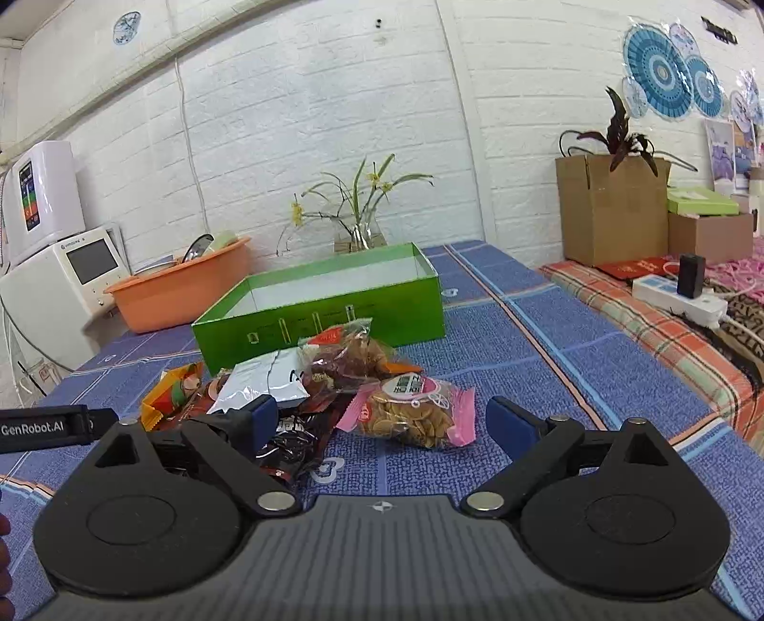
Query: If motion from the power strip at (653, 290)'s position to the pink-ended packet at (412, 408)'s position continued one more equal step, would it end up to the left or right of the pink-ended packet at (412, 408)?
Result: left
Query: With the camera looking straight north, which compass direction, west or east, leads from the power strip at (653, 290) toward the pink-ended packet at (412, 408)?
Result: west
